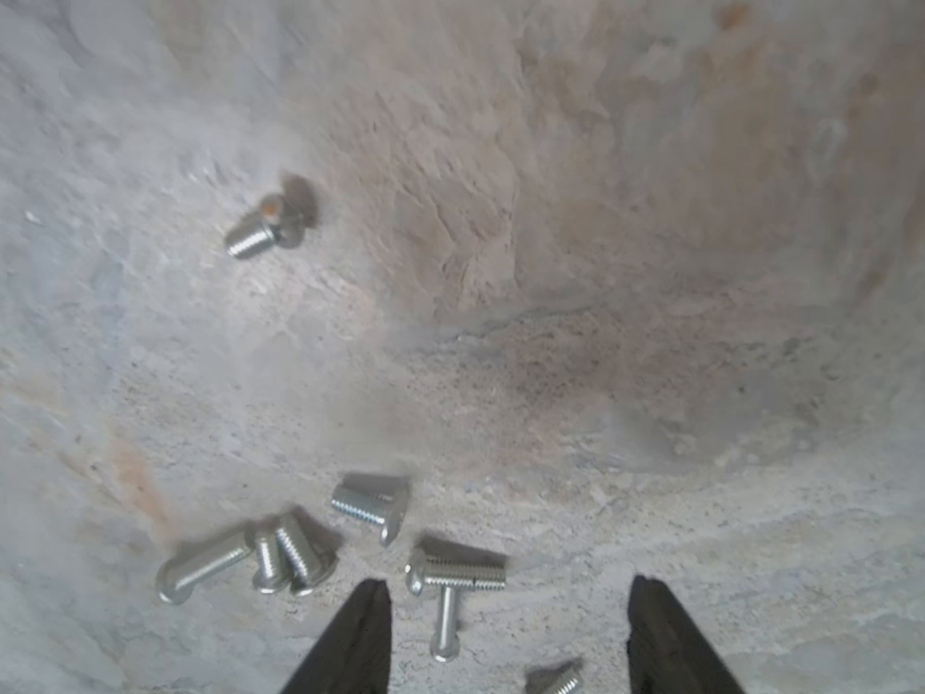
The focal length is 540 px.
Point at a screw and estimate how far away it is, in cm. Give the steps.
Location: (182, 572)
Edge pixels: (158, 594), (246, 532)
Size in pixels = sqrt((246 - 158)**2 + (594 - 532)**2) = 108 px
Real size ~ 2.4 cm
Depth = focal length * real size / size in pixels = 540 * 2.4 / 108 = 12.0 cm
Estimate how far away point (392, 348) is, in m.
0.109
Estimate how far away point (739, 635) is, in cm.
14.6
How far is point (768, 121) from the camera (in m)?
0.093
